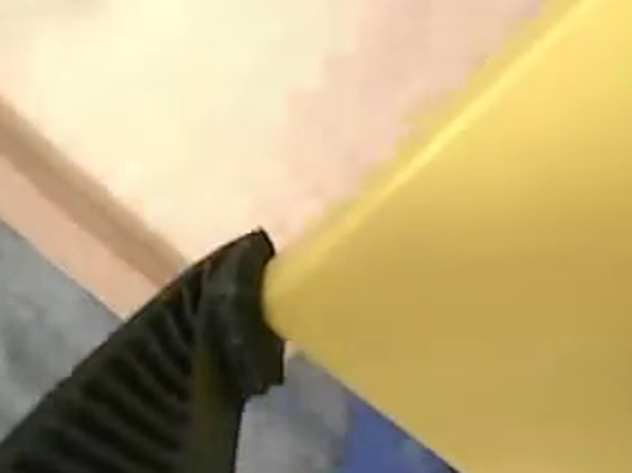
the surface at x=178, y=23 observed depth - 176 mm
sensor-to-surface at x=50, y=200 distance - 184 mm
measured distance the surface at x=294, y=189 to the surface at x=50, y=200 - 43 mm
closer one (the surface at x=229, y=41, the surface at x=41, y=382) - the surface at x=229, y=41
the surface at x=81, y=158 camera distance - 186 mm
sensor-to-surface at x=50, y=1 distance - 175 mm
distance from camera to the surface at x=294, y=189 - 189 mm
